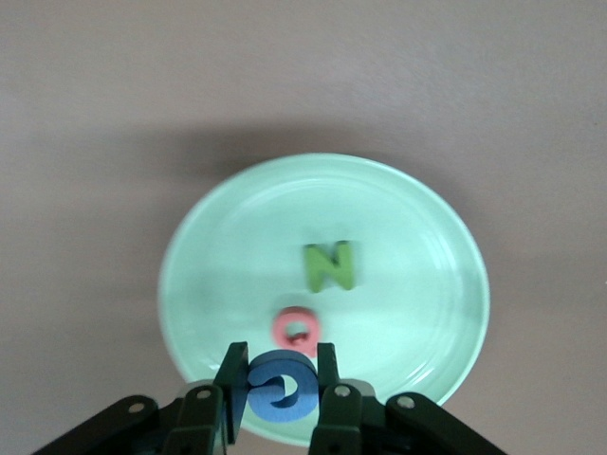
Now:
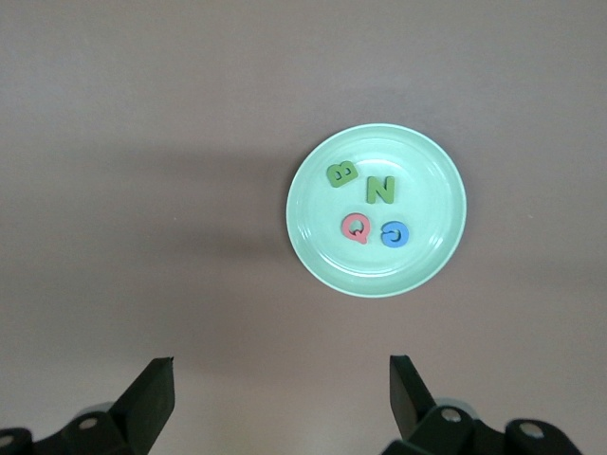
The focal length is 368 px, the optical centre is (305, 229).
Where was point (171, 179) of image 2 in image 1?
out of view
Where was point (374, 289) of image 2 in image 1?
hidden
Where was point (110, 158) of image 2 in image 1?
out of view
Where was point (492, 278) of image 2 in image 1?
[542, 387]
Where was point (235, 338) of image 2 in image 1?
out of view
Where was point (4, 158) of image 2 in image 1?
out of view
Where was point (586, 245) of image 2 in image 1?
out of view
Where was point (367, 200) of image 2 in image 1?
[309, 286]
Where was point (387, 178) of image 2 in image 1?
[338, 245]
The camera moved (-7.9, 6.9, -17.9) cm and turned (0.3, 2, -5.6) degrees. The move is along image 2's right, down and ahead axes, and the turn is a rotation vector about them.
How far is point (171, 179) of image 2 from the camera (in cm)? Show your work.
In image 1: out of view, so can't triangulate
Depth by eye ≈ 43.1 cm
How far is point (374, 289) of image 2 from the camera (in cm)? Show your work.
In image 1: hidden, so can't triangulate
Depth by eye ≈ 43.3 cm
